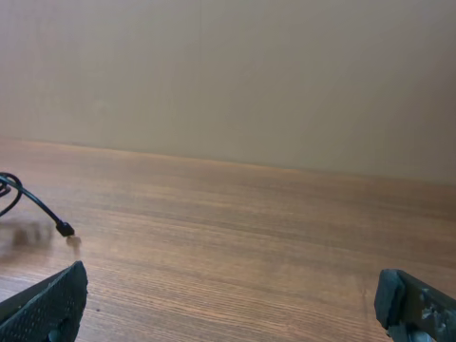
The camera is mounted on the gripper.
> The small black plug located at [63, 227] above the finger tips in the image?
yes
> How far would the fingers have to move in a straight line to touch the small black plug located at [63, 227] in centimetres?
38.6
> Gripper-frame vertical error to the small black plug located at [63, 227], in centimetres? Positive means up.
-16.5
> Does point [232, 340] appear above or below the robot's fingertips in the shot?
below
